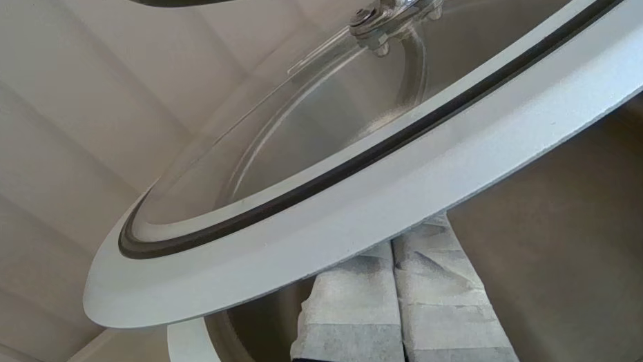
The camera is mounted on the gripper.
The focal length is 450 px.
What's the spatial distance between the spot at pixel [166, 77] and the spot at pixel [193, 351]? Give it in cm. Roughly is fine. 24 cm.
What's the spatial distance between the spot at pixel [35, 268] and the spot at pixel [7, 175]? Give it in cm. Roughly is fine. 11 cm.
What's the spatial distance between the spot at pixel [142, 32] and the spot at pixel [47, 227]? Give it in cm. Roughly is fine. 20 cm.
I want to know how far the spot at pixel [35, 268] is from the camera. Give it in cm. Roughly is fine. 44 cm.
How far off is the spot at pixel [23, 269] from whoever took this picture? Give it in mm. 435 mm.
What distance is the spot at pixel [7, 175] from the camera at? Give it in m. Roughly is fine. 0.38 m.
